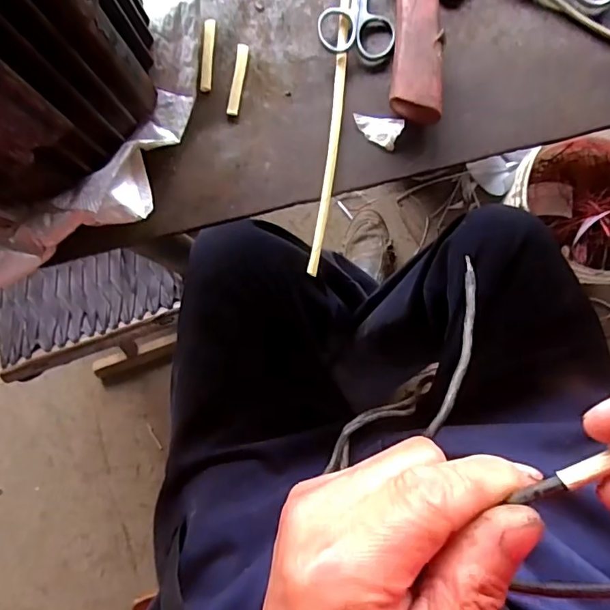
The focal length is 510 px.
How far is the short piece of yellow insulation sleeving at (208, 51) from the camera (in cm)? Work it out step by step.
Endpoints: (210, 18), (205, 93)
Real size ≈ 4.9 cm
Size in pixels = √((210 - 205)² + (93 - 18)²) = 75 px
Distance from the camera = focal length × real size / size in pixels = 510 × 4.9 / 75 = 33.3 cm
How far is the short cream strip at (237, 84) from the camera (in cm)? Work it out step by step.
Endpoints: (244, 43), (232, 117)
Real size ≈ 4.9 cm
Size in pixels = √((244 - 232)² + (117 - 43)²) = 75 px
Distance from the camera = focal length × real size / size in pixels = 510 × 4.9 / 75 = 33.3 cm
